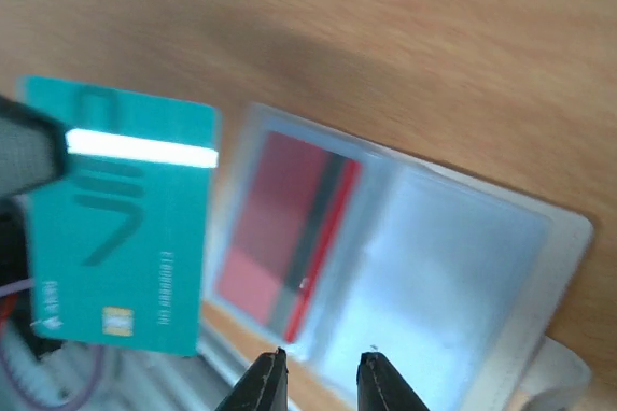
Relative to the gripper's fingertips, the teal credit card is positioned 6.2 cm left, 1.5 cm up and 4.3 cm forward.
